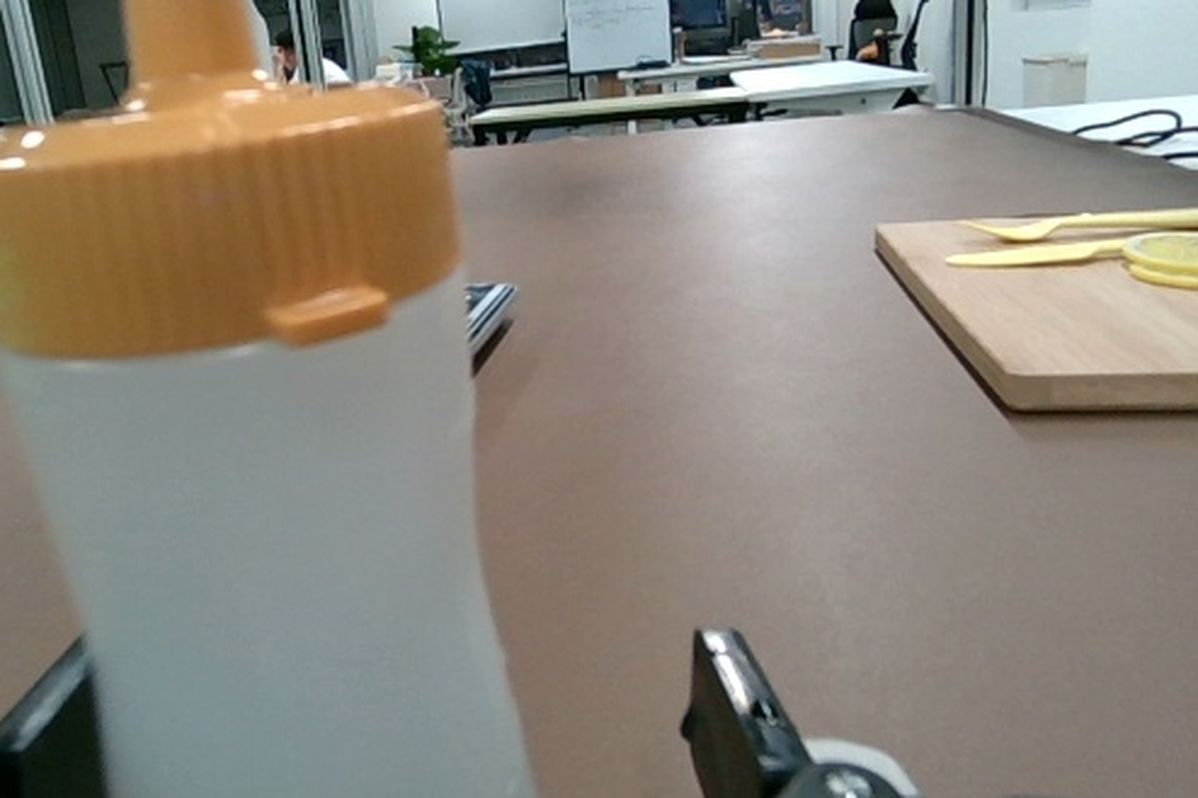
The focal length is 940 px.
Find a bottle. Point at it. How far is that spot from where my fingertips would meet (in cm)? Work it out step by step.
Where the fingertips would meet: pixel (424, 646), depth ≈ 16.4 cm
Bottle: pixel (277, 517), depth ≈ 8.6 cm
Ahead = object depth - fingertip depth = 8.6 - 16.4 = -7.8 cm
Right of the fingertips ≈ -0.8 cm
Down from the fingertips ≈ -4.0 cm
Total distance = sqrt(ahead^2 + right^2 + down^2) = sqrt((-7.8)^2 + (-0.8)^2 + (-4.0)^2) = 8.8 cm
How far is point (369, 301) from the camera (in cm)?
8.4
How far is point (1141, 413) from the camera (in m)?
0.367
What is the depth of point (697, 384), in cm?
44.9
